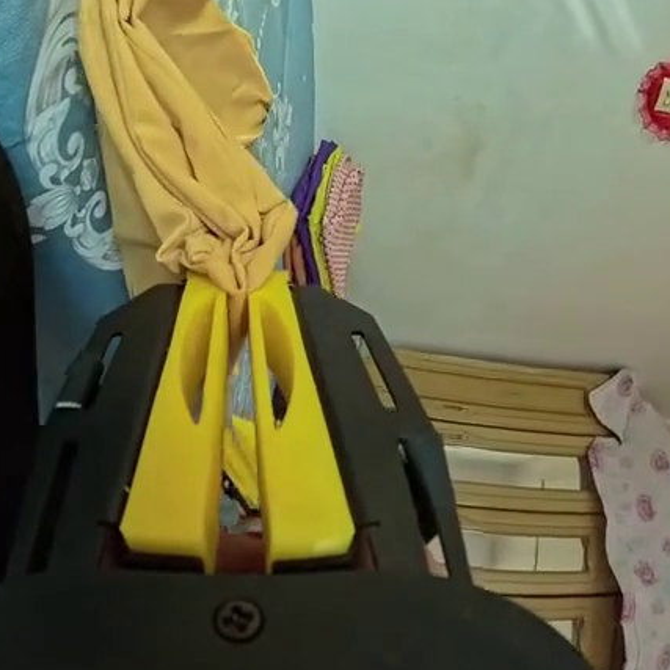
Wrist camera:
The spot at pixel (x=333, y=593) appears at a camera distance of 6 cm.
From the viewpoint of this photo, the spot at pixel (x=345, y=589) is 6 cm away.
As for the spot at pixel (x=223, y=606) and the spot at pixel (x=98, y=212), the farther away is the spot at pixel (x=98, y=212).
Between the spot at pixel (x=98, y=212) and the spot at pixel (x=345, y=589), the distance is 32 cm.
